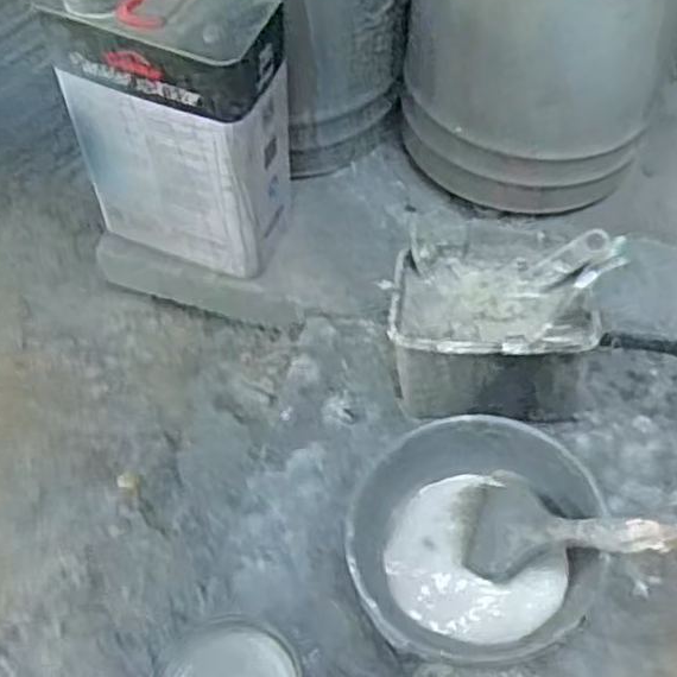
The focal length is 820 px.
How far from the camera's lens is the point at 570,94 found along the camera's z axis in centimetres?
68.4

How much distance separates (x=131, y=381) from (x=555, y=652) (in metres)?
0.47

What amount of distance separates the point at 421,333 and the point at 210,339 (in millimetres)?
286

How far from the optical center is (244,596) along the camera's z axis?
597 mm

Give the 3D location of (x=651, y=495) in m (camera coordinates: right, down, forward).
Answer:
(0.242, 0.122, 0.615)

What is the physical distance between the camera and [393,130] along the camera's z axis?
0.87m

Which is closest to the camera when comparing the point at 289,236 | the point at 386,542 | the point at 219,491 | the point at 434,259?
the point at 386,542

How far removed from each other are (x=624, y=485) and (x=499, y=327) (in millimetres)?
159

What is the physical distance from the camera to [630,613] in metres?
0.56

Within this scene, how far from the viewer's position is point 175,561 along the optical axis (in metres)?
0.69

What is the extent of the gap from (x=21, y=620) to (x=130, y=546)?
9.6 cm

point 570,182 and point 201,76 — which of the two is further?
point 570,182

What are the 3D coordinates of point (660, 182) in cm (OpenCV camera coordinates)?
(33.4, -16.2, 82.7)

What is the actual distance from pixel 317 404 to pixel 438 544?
17.3 cm

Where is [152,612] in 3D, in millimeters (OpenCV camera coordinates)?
(-148, 220, 666)

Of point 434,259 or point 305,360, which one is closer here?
point 434,259

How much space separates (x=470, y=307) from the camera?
63.1cm

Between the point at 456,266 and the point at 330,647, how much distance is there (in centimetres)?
30.1

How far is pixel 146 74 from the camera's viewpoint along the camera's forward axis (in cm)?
60.5

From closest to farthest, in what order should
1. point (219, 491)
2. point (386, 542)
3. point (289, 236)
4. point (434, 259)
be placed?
1. point (386, 542)
2. point (434, 259)
3. point (219, 491)
4. point (289, 236)

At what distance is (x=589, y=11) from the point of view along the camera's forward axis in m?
0.63

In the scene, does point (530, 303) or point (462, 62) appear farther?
point (462, 62)

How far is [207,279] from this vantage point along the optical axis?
801 mm
